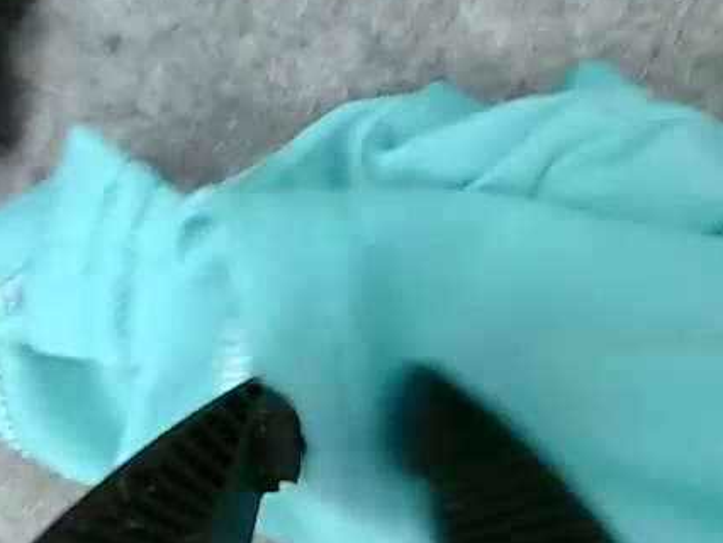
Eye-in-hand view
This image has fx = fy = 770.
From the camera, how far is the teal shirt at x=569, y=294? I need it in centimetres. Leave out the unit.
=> 14.2
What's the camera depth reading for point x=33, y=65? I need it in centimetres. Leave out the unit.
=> 15.6
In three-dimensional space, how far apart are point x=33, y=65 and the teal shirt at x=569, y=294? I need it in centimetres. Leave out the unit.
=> 11.6
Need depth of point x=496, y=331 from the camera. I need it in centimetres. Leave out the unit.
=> 14.1
